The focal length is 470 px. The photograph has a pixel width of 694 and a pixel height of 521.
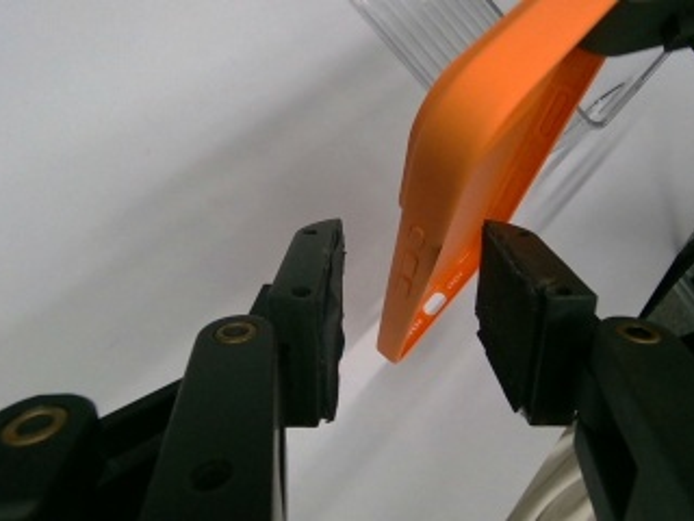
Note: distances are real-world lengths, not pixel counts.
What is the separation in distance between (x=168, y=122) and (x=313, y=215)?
8.5 centimetres

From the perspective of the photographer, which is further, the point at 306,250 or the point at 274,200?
the point at 274,200

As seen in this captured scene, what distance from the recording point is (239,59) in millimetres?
259

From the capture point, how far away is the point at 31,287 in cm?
20.8

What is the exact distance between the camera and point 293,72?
26.6cm

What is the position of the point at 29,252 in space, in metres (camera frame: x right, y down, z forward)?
(-0.135, -0.003, 0.210)

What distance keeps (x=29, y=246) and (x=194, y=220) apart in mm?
67

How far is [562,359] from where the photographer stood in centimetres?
7.8

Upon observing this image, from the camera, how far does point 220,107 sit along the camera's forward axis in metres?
0.25

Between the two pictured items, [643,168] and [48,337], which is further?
[643,168]

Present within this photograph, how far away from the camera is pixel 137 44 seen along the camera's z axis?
0.24m

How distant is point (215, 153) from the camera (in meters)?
0.24

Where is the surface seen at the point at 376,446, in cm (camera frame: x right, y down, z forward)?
(1.5, 9.2, 23.3)

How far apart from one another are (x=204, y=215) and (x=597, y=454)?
204mm

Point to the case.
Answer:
(486, 142)

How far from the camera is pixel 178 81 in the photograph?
0.25 m

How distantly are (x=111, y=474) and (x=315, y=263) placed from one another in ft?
0.15

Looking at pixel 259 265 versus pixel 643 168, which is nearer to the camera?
pixel 259 265
